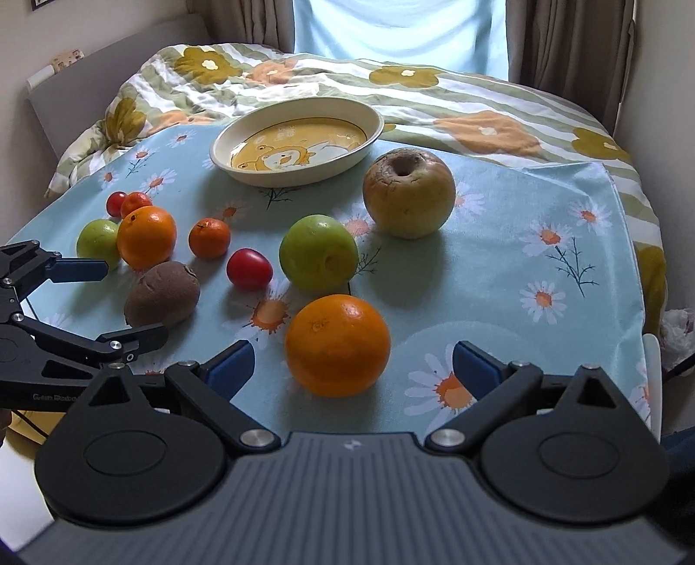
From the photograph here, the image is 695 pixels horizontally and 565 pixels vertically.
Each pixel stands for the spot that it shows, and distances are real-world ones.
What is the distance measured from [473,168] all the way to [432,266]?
151 millimetres

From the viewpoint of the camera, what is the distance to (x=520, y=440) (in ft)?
0.17

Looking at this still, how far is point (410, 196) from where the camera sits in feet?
0.70

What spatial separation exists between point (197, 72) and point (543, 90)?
1463 millimetres

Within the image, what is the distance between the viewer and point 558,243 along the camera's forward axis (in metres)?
0.24

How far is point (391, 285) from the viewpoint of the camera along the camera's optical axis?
0.23 meters

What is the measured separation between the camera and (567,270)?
22.2cm

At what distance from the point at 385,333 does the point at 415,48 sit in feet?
5.20

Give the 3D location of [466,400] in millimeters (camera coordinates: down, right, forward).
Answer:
(77, 67, 169)

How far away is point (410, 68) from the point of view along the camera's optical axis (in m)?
1.03

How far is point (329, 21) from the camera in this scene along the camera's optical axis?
1309 millimetres

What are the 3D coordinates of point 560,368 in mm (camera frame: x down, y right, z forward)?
(66, 137, 172)

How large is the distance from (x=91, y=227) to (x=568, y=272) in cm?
42.6

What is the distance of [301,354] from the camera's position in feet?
0.52

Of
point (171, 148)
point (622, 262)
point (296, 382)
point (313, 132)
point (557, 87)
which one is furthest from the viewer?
point (557, 87)

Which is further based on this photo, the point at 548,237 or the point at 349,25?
the point at 349,25

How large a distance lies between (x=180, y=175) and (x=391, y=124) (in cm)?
53.2

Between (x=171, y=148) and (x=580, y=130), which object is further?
(x=580, y=130)

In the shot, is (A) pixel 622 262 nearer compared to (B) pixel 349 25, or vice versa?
(A) pixel 622 262

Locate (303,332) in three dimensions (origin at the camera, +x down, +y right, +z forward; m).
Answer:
(0.033, -0.024, 0.163)

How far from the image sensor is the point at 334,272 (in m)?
0.20

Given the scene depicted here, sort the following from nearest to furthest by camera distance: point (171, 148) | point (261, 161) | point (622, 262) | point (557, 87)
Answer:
point (622, 262), point (261, 161), point (171, 148), point (557, 87)

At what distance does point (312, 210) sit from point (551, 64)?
4.440 ft
